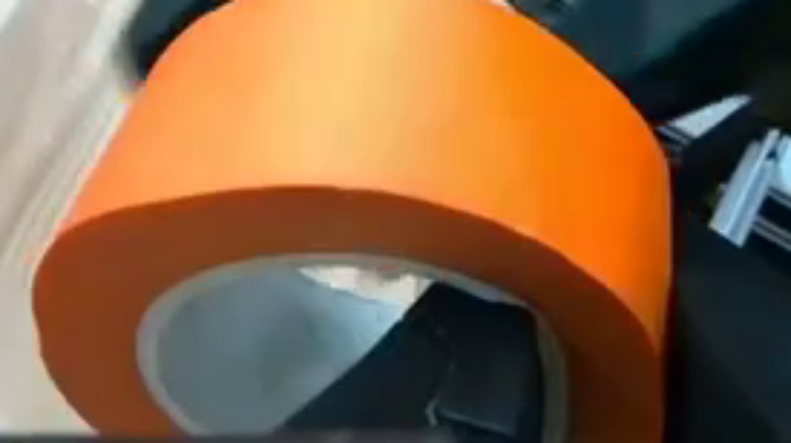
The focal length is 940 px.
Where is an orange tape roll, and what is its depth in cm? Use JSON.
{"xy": [372, 130], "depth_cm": 7.4}
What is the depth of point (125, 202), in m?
0.07
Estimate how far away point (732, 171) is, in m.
0.73
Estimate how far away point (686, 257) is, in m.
0.09
